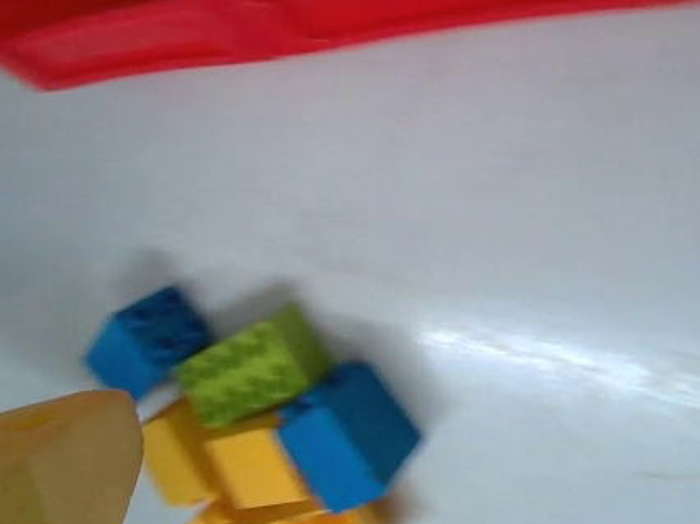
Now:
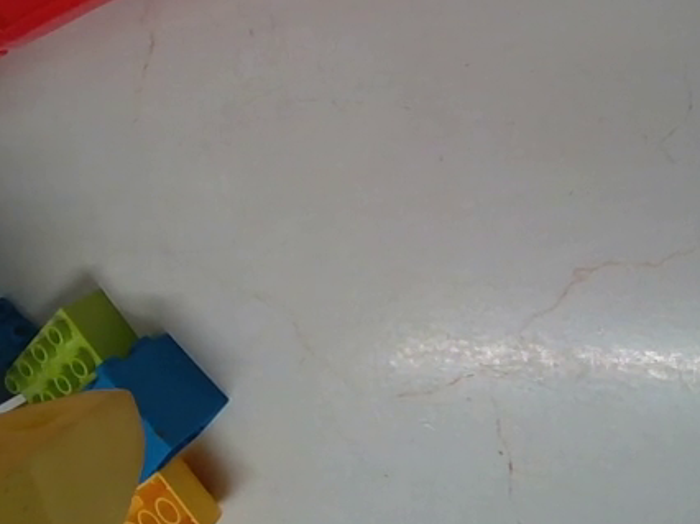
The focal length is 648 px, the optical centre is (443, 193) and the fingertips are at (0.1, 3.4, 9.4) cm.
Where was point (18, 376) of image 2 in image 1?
[193, 378]
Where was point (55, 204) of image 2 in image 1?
[267, 208]
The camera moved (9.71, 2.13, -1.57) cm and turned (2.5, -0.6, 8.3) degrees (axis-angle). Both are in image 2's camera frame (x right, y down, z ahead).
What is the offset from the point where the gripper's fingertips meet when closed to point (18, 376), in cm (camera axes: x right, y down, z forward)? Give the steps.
Match in image 1: (193, 378)
Lens distortion: small
With the camera's turn undone = (193, 378) rotated by (-2.5, 0.6, -8.3) degrees = (229, 442)
Disparity in x = 229 − 18 = 211 px
Pixels from centre = 229 − 443 = -214 px
Depth = (focal length × move right − pixels from centre × move ahead) ÷ disparity = (648 × 9.71 − (-214) × (-1.57)) ÷ 211 = (6292.08 − 335.98) ÷ 211 = 5956.1 ÷ 211 = 28.2 cm
Right of the camera ≈ -18.7 cm
Down from the camera ≈ 8.1 cm
Offset = (right, down, depth) − fingertips = (-18.7, 8.1, 28.2) − (0.1, 3.4, 9.4) = (-18.8, 4.7, 18.8) cm
Between the fingers? no
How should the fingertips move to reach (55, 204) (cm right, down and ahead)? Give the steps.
Match in image 1: (267, 208)
Lens distortion: small
With the camera's turn undone = (267, 208) rotated by (-2.5, 0.6, -8.3) degrees = (280, 261)
Disparity in x = 280 − 55 = 225 px
Pixels from centre = 280 − 443 = -163 px
Depth = (focal length × move right − pixels from centre × move ahead) ÷ disparity = (648 × 9.71 − (-163) × (-1.57)) ÷ 225 = (6292.08 − 255.91) ÷ 225 = 6036.17 ÷ 225 = 26.8 cm
Right of the camera ≈ -16.3 cm
Down from the camera ≈ 0.4 cm
Offset = (right, down, depth) − fingertips = (-16.3, 0.4, 26.8) − (0.1, 3.4, 9.4) = (-16.4, -3.0, 17.4) cm
Between the fingers? no
